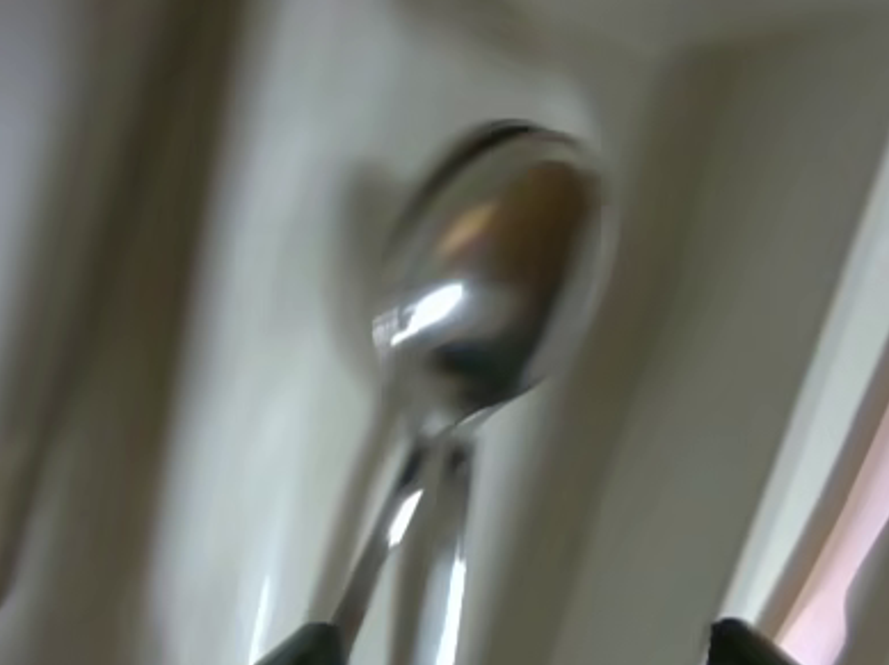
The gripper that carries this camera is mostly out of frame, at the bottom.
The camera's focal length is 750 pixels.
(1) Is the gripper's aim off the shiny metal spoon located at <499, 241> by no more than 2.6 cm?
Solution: nope
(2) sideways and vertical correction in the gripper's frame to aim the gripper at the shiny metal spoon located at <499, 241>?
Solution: 0.2 in to the left and 1.4 in up
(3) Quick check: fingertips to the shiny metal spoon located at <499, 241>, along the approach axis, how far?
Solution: approx. 2.8 in
